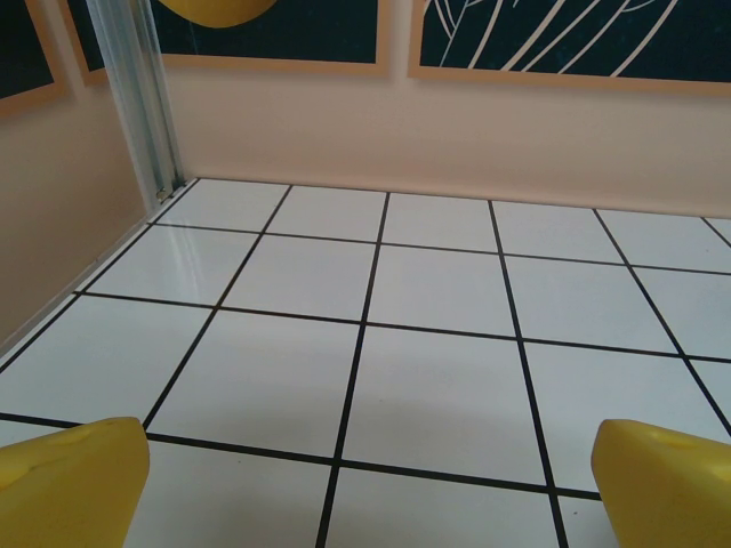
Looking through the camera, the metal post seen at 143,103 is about 45 cm away.
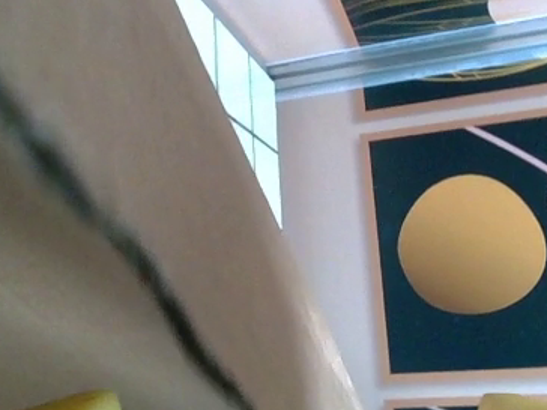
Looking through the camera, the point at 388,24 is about 73 cm away.
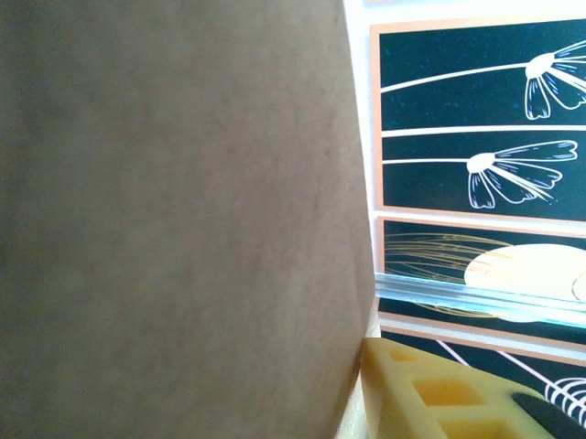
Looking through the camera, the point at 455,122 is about 46 cm away.
